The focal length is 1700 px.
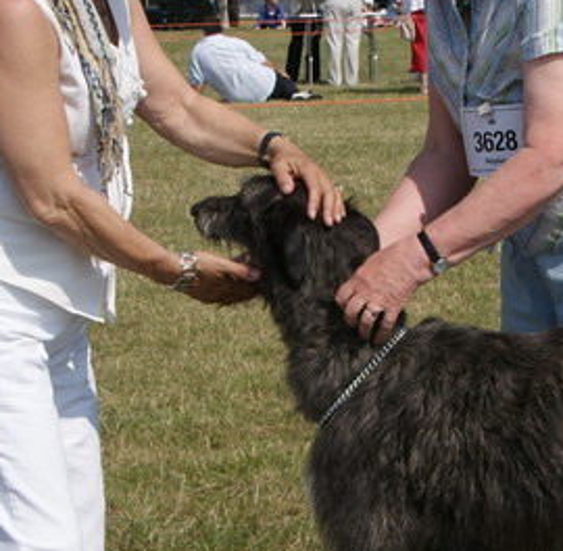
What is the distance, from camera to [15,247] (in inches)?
144

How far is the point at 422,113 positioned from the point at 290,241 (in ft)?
48.9

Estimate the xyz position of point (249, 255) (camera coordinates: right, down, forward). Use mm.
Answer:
(-73, -45, 3931)

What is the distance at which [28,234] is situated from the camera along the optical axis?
12.1 ft

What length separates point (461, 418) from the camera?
12.2 feet

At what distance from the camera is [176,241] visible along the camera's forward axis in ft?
37.9

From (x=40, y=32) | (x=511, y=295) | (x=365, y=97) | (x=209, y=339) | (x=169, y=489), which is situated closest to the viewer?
(x=40, y=32)

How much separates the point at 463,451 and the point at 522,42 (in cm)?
89

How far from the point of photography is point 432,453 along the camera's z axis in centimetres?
372

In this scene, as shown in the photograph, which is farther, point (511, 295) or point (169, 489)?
point (169, 489)

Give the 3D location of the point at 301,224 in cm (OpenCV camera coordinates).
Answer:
(4, -11, 384)

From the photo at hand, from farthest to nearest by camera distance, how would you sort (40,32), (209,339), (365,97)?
(365,97) > (209,339) > (40,32)

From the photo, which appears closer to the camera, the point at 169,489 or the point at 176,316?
the point at 169,489

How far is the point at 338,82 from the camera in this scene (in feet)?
77.9

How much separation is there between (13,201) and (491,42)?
1.09m

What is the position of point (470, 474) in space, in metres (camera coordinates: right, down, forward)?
(0.41, 0.44, 3.71)

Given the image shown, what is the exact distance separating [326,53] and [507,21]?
75.7ft

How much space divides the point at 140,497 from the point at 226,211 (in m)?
2.80

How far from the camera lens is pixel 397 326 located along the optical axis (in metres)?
3.82

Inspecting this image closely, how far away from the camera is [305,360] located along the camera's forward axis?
3883mm

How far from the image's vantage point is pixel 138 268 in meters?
3.71

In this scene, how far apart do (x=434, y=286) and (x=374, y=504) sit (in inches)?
235

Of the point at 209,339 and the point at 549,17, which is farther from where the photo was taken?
the point at 209,339
